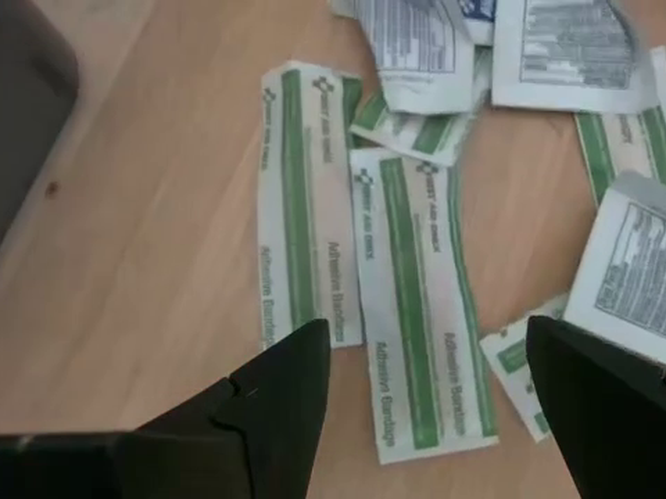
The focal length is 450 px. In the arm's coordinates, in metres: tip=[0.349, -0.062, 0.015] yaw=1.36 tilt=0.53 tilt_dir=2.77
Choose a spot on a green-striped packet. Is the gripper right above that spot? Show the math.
Green-striped packet: pixel (632, 143)
Going straight down, the gripper lands at: (412, 332)
Error right in the picture ≈ 0.069 m
Error up in the picture ≈ 0.059 m
Picture right, in the arm's axes = (cos(yaw), sin(yaw)) = (cos(1.36), sin(1.36)) = (0.209, 0.978)
Picture up, in the arm's axes = (-sin(yaw), cos(yaw)) = (-0.978, 0.209)
Move = error right * picture right + error up * picture up = 0.069 * (0.209, 0.978) + 0.059 * (-0.978, 0.209) = (-0.043, 0.080) m
Goal = tip + move = (0.349, -0.062) + (-0.043, 0.080) = (0.306, 0.018) m
Length of the move = sqrt((-0.043)^2 + 0.080^2) = 0.091 m
Lined up (within 0.02 m)? 0.091 >= 0.02, so no
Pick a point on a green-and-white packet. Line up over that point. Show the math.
Green-and-white packet: pixel (430, 397)
Going straight down, the gripper lands at: (412, 332)
Error right in the picture ≈ 0.005 m
Error up in the picture ≈ -0.017 m
Picture right, in the arm's axes = (cos(yaw), sin(yaw)) = (cos(1.36), sin(1.36)) = (0.209, 0.978)
Picture up, in the arm's axes = (-sin(yaw), cos(yaw)) = (-0.978, 0.209)
Move = error right * picture right + error up * picture up = 0.005 * (0.209, 0.978) + (-0.017) * (-0.978, 0.209) = (0.018, 0.001) m
Goal = tip + move = (0.349, -0.062) + (0.018, 0.001) = (0.367, -0.061) m
Length of the move = sqrt(0.018^2 + 0.001^2) = 0.018 m
Lined up already (within 0.02 m)? 0.018 < 0.02, so yes
